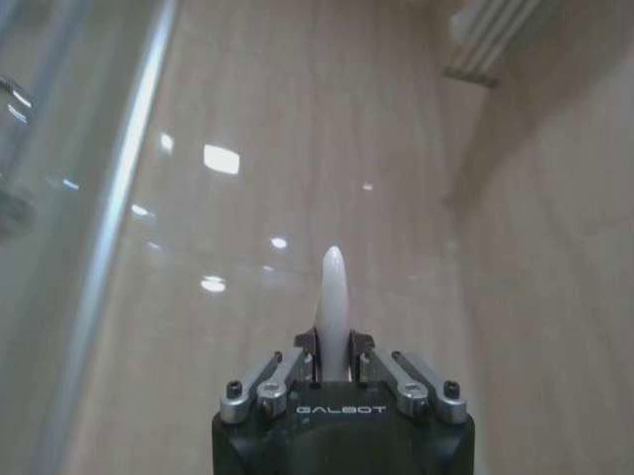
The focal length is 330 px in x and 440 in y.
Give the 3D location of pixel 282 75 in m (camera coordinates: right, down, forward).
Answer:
(-0.119, -0.410, 1.100)

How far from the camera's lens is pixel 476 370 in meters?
0.954

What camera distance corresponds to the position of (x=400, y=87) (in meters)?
1.219

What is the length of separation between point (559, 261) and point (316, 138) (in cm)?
72.2

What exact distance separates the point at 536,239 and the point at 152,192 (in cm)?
100.9

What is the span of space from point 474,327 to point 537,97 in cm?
51.8

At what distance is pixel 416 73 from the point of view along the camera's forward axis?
126.2 centimetres

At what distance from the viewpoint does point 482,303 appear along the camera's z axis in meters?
0.974

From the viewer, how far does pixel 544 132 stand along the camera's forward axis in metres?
0.816

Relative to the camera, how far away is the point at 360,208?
104.2 cm

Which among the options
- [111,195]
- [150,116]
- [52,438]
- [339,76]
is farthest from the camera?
[339,76]

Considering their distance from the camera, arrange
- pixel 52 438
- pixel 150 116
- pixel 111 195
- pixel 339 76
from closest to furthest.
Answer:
1. pixel 52 438
2. pixel 111 195
3. pixel 150 116
4. pixel 339 76

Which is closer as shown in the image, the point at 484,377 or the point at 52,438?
the point at 52,438

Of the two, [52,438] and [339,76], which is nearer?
[52,438]

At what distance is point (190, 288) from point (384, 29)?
1.060 m

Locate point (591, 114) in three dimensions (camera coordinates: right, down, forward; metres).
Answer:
(0.608, -0.205, 0.706)

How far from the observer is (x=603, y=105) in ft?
2.238

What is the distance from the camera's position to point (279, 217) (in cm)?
94.3

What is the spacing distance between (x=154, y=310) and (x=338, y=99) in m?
0.775

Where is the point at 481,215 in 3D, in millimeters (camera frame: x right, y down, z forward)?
(521, -52, 1015)

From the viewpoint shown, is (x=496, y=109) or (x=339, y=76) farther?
(x=339, y=76)

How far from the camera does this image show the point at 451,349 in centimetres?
96.4

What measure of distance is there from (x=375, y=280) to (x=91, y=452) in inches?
29.24
